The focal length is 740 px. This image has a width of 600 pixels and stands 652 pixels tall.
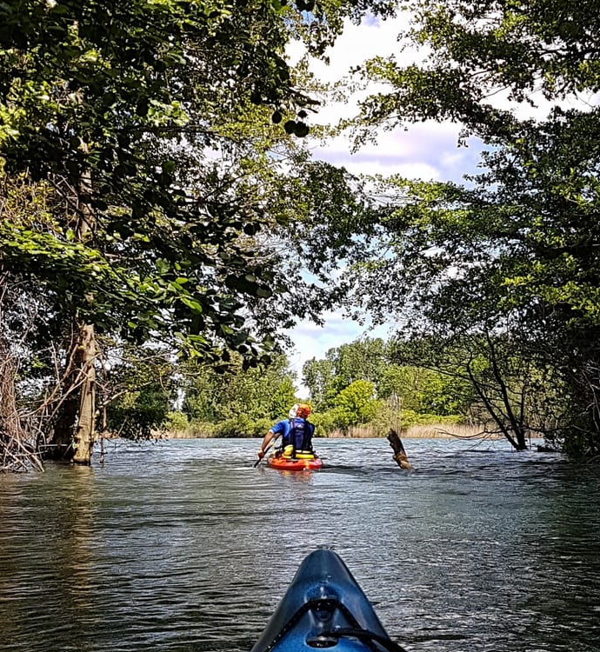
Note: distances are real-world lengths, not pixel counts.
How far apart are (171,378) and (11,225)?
38.5 feet

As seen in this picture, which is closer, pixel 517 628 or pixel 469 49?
pixel 517 628

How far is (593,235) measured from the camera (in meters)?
12.2

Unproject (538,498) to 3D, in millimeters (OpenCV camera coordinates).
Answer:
(3130, 2263, 9699)

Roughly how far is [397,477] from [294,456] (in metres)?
2.45

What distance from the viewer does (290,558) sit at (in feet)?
18.2

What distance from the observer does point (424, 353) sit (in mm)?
18814

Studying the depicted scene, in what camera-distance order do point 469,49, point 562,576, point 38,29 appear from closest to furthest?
point 38,29 < point 562,576 < point 469,49

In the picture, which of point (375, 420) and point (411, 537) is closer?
point (411, 537)

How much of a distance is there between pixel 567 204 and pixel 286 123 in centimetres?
1139

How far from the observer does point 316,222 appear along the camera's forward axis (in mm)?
16483

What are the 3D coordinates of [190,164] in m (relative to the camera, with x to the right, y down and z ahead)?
(-1.78, -2.64, 12.02)

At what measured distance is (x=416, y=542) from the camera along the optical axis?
6.36 metres

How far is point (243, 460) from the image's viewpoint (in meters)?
20.8

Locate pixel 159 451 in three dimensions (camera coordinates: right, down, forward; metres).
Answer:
(-5.19, 4.64, 27.20)

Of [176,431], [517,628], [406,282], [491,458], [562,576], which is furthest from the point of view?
[176,431]

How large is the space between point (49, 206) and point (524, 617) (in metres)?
12.8

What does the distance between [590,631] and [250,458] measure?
18.6 metres

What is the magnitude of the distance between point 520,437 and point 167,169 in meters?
19.0

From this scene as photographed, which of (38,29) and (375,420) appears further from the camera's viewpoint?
(375,420)

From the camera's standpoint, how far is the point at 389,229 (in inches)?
635

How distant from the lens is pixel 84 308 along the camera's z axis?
382 cm

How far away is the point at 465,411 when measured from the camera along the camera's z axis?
1114 inches
